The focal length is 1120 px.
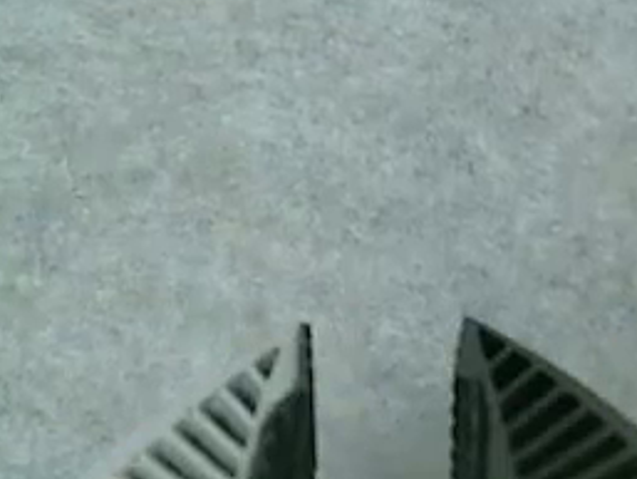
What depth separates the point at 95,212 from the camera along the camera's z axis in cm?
20.8

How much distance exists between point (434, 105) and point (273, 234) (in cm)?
4.5

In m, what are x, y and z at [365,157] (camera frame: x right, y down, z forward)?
(0.009, -0.016, 0.223)

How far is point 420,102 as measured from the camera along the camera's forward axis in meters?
0.230

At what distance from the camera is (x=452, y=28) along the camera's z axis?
23.9cm

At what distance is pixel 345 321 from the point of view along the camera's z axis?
21.1 centimetres

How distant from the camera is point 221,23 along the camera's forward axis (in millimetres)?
228

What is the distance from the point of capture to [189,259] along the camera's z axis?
20.9 centimetres

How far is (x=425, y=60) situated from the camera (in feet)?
0.770

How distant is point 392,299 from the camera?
0.214 metres

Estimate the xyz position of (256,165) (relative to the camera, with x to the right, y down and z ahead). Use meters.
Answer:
(-0.012, -0.014, 0.218)

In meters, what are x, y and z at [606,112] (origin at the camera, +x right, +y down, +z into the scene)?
(0.062, -0.027, 0.238)

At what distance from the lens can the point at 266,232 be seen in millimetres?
214
